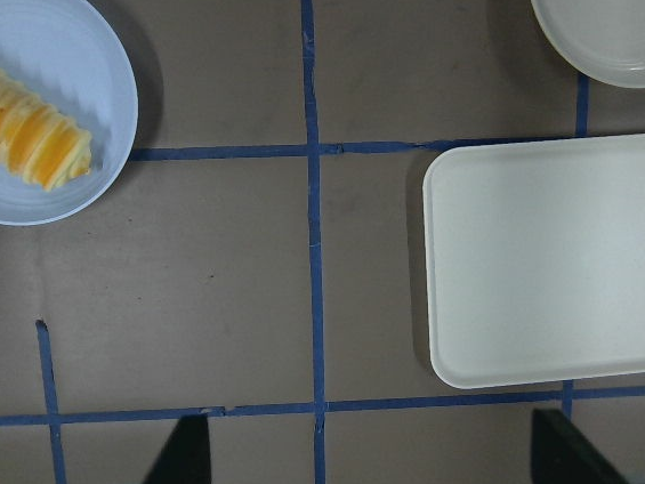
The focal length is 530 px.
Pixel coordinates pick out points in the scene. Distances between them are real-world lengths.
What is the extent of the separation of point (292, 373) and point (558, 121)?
33.0 centimetres

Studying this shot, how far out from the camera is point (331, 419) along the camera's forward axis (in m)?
0.502

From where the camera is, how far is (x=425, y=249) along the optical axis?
1.559ft

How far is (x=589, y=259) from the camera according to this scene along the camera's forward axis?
1.577 ft

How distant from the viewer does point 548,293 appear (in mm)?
485

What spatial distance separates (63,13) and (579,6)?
1.411 feet

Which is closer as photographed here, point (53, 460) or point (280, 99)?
point (280, 99)

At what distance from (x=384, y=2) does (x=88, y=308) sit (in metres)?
0.371

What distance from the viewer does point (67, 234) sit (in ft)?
1.526

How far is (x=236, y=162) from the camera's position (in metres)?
0.458

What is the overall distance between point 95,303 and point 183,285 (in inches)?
3.13

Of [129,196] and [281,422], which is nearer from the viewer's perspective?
[129,196]

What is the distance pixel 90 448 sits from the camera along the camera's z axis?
1.640 feet

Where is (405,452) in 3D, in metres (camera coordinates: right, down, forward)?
(0.080, 0.202, 0.511)

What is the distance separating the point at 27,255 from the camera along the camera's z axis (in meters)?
0.467

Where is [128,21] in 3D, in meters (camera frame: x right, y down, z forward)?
(-0.161, -0.183, 0.435)

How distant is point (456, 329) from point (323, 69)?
262mm

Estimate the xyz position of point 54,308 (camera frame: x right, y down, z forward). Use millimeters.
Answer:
(-239, 59, 476)

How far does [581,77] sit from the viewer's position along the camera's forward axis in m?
0.453

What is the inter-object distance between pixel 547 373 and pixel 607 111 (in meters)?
0.247

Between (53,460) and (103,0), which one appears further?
(53,460)
